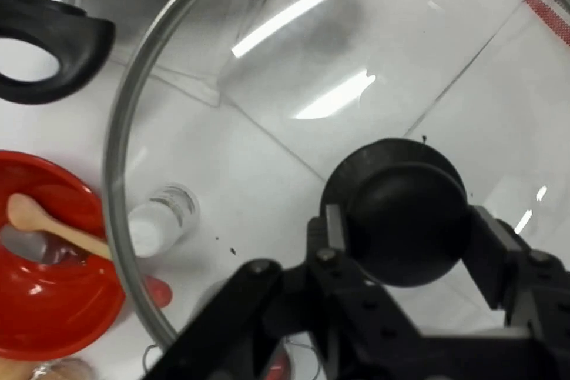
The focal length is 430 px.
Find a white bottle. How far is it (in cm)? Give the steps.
Location: (158, 219)
Opposite edges: (145, 200), (177, 241)
Apparent size = √((177 - 145)² + (241 - 200)²) = 52 px
Physical size ≈ 3.6 cm
Depth = focal length · physical size / apparent size = 430 · 3.6 / 52 = 29.8 cm
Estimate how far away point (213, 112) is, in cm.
34.0
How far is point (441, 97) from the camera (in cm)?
33.5
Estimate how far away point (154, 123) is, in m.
0.343
